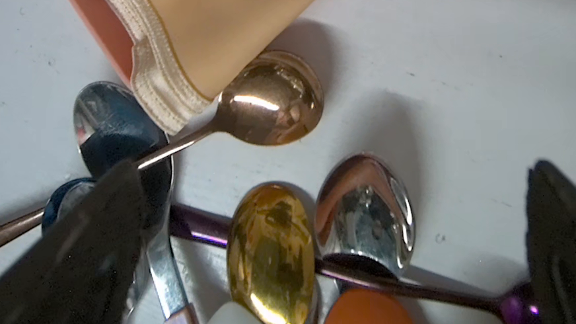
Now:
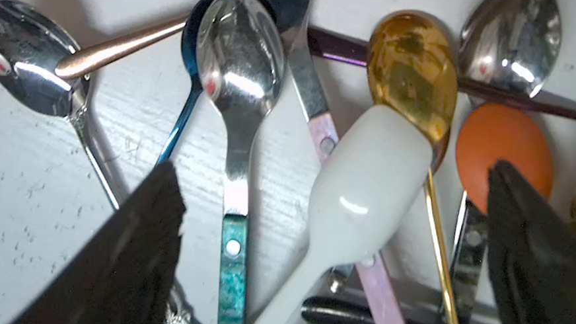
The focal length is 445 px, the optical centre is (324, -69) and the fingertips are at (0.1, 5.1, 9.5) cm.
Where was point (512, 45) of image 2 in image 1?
[351, 242]
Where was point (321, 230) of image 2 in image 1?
out of view
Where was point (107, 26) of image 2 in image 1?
out of view
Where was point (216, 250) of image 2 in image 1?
out of view
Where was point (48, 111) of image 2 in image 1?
out of view
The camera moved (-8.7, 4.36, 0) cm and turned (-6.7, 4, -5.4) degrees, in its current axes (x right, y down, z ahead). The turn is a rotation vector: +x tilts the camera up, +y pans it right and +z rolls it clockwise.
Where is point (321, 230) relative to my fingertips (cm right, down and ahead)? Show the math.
In image 1: out of view, so can't triangulate
Depth by eye: about 18.9 cm
Right of the camera: about -0.1 cm
Down from the camera: about 11.9 cm
Offset = (right, down, depth) - fingertips = (-0.1, 11.9, 18.9) - (0.1, 5.1, 9.5) = (-0.2, 6.8, 9.4) cm
Is that point where the fingertips would close? no
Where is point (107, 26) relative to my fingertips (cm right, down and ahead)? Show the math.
In image 1: out of view, so can't triangulate
Depth by eye: about 22.2 cm
Right of the camera: about -10.8 cm
Down from the camera: about 4.4 cm
Offset = (right, down, depth) - fingertips = (-10.8, 4.4, 22.2) - (0.1, 5.1, 9.5) = (-10.9, -0.7, 12.7) cm
Is that point where the fingertips would close? no
